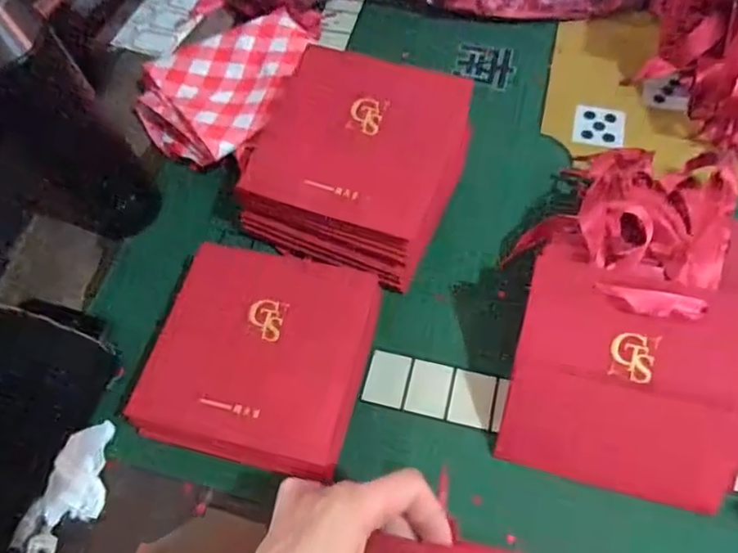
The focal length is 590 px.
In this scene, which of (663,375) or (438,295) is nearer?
(663,375)

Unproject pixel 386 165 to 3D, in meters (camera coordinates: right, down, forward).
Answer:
(0.013, -0.082, 0.439)

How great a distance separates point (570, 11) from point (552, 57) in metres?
0.053

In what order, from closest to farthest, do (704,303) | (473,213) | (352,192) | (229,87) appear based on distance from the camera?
(704,303), (352,192), (473,213), (229,87)

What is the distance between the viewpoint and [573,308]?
38.3 cm

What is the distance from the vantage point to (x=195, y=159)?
1.702 feet

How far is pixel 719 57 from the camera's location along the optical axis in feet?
1.597

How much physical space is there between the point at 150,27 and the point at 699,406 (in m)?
0.610

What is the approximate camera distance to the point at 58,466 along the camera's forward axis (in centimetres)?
39.3

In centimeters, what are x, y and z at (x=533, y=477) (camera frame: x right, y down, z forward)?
(10.7, 13.1, 38.7)

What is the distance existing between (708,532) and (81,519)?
40.2 centimetres

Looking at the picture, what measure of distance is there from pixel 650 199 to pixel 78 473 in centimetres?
43.1

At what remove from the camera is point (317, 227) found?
17.27 inches

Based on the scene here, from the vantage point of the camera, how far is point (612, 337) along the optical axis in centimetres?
38.0

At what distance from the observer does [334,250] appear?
0.441 meters

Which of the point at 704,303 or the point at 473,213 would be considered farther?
the point at 473,213

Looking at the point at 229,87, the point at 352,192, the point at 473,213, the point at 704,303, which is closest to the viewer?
the point at 704,303

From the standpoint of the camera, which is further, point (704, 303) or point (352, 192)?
point (352, 192)

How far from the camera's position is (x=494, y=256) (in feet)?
1.548

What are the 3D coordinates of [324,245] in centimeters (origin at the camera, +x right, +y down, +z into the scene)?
(-3.3, -2.3, 44.1)

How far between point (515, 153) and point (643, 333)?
0.210m

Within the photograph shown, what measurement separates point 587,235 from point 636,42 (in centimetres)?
29.1

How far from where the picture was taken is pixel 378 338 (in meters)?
0.444
